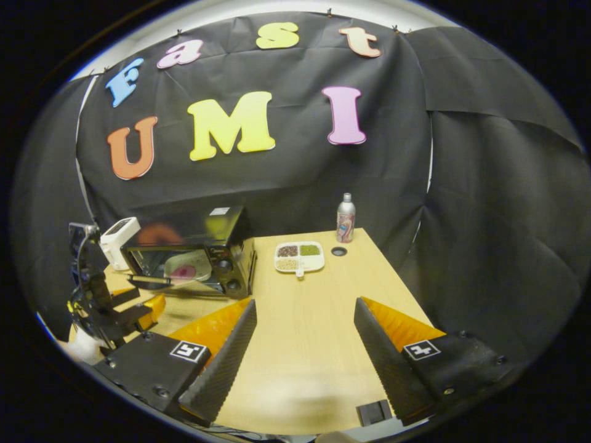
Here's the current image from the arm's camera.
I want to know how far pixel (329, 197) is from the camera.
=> 791 mm
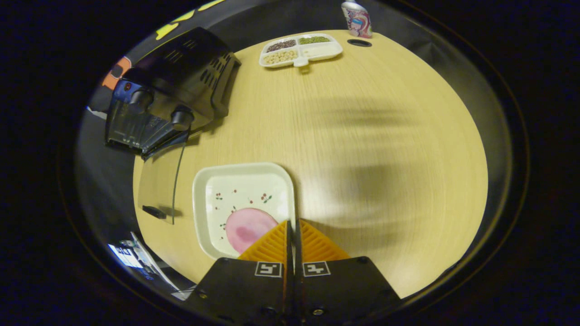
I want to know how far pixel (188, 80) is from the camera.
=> 119 mm
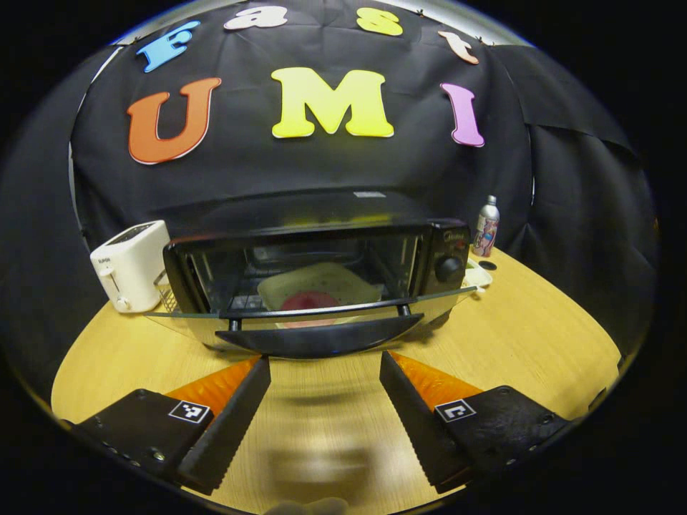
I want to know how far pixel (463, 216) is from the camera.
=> 697 mm
